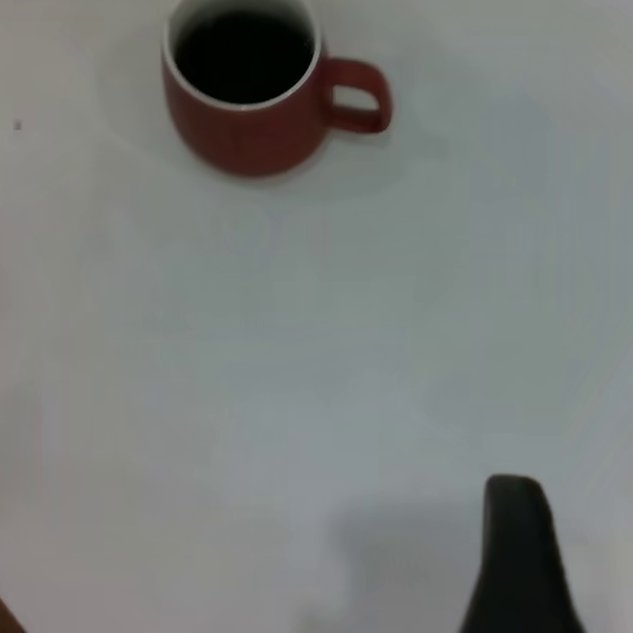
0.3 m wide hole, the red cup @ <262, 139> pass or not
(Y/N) Y
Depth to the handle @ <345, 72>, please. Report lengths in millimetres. about 479 mm
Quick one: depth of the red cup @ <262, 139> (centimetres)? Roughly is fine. about 47 cm
